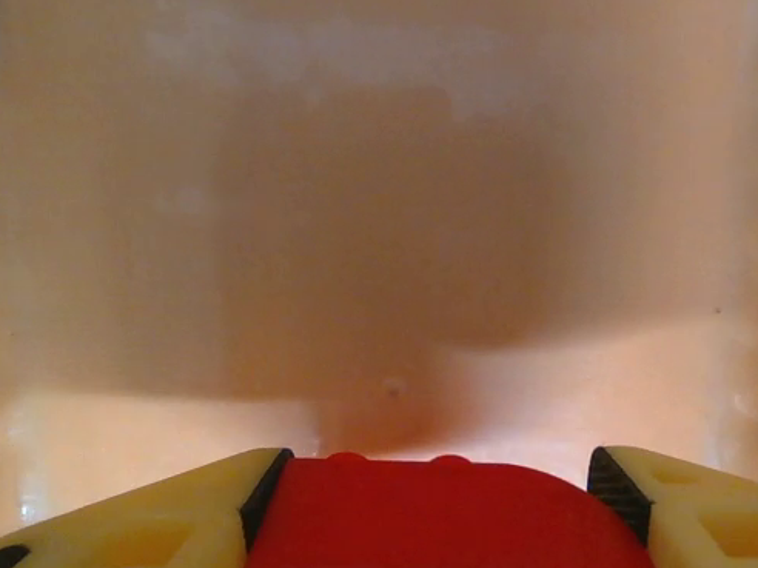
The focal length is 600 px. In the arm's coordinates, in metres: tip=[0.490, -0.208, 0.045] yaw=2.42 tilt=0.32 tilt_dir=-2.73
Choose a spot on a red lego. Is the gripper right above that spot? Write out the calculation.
Red lego: pixel (450, 556)
Where the gripper would land: (443, 475)
Offset right in the image ≈ -0.003 m
Offset up in the image ≈ 0.005 m, after correcting for the viewing angle (in raw pixels, the point is below the landing spot)
Image right, in the arm's axes = (cos(yaw), sin(yaw)) = (cos(2.42), sin(2.42)) = (-0.751, 0.661)
Image up, in the arm's axes = (-sin(yaw), cos(yaw)) = (-0.661, -0.751)
Move = offset right · image right + offset up · image up = -0.003 · (-0.751, 0.661) + 0.005 · (-0.661, -0.751) = (-0.001, -0.006) m
Goal = tip + move = (0.490, -0.208) + (-0.001, -0.006) = (0.489, -0.214) m
Length of the move = √((-0.001)² + (-0.006)²) = 0.006 m
Lined up (within 0.02 m)? 0.006 < 0.02, so yes
